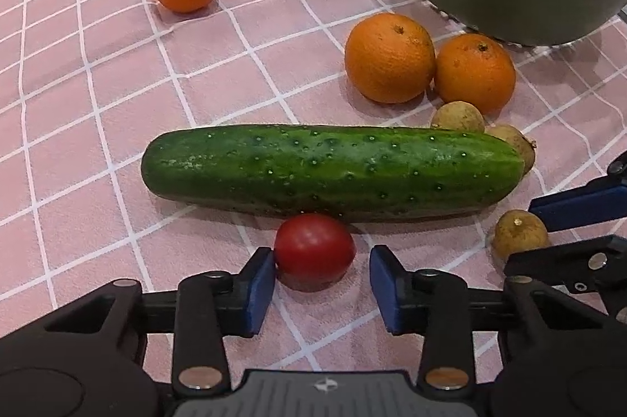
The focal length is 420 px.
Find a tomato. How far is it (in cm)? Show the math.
Position in the image: (315, 245)
Edge pixels: (306, 213), (323, 288)
Span in the image = sqrt((323 - 306)^2 + (288 - 213)^2) = 77 px
Real span: about 3.0 cm
Depth = focal length * real span / span in the image = 420 * 3.0 / 77 = 16.4 cm
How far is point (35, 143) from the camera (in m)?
0.190
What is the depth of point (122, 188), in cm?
18.1
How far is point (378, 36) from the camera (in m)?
0.193
